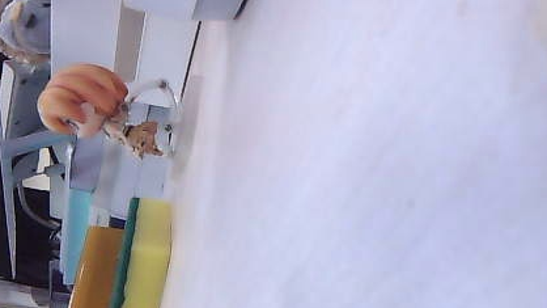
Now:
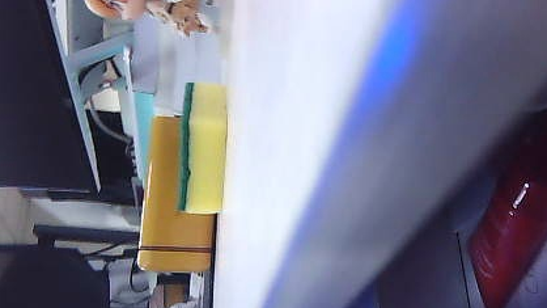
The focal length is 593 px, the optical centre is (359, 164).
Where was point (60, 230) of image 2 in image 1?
out of view
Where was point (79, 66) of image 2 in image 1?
[15, 152]
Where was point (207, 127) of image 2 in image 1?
[149, 254]
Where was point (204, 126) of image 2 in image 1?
[146, 253]
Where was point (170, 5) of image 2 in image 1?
[128, 128]
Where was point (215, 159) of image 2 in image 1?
[153, 286]
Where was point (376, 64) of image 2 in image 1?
out of view
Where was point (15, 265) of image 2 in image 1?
out of view
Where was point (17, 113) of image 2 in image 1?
out of view
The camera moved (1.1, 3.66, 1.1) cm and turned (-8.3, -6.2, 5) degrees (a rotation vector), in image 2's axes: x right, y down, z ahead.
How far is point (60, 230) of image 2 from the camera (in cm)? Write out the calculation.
Match in image 1: out of view, so can't triangulate
Depth ≈ 146.6 cm
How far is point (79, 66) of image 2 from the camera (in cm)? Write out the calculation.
Match in image 1: (15, 152)
Lens distortion: small
Without the rotation = (15, 152) rotated by (8.3, 6.2, -5) degrees = (90, 94)
Disparity in y = 94 - 66 = 28 px
Pixels from centre = 94 - 164 = -70 px
Depth = (focal length * move down - pixels from centre * move ahead) / disparity = (593 * 3.66 - (-70) * 1.1) / 28 = (2170.38 - (-77)) / 28 = 2247.38 / 28 = 80.3 cm
